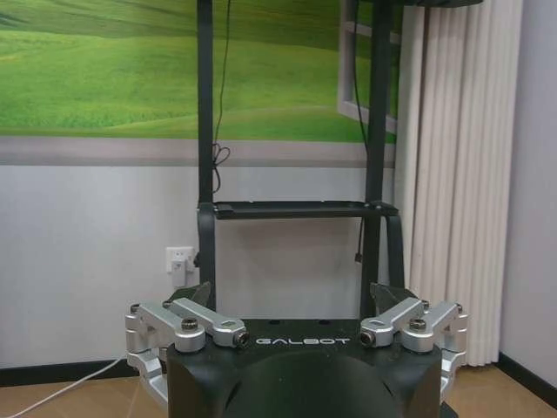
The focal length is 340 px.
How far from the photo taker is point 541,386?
1.049 metres

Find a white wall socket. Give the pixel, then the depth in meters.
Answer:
[180, 257], 1.090 meters

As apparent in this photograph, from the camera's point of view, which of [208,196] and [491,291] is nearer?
[208,196]

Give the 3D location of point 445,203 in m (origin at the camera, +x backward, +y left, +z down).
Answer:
(-1.073, -0.542, -0.028)

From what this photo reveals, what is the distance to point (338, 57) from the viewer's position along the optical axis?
109.7cm

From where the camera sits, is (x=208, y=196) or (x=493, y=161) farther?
(x=493, y=161)

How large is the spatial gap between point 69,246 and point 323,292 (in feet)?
2.754

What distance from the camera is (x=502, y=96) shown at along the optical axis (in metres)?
1.050

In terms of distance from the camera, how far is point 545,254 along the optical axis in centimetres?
102.1

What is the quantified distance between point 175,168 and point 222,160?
0.485ft

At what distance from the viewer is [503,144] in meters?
1.074

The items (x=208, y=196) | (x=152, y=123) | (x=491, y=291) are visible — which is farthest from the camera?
(x=491, y=291)

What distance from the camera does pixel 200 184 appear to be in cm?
94.7

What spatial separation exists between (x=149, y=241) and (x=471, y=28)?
1182 mm

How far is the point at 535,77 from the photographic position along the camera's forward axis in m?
1.030

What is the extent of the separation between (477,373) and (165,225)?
117.2 centimetres

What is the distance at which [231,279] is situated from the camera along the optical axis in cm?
114.3

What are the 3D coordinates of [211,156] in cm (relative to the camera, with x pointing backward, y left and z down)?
(-93.8, 17.1, -15.4)
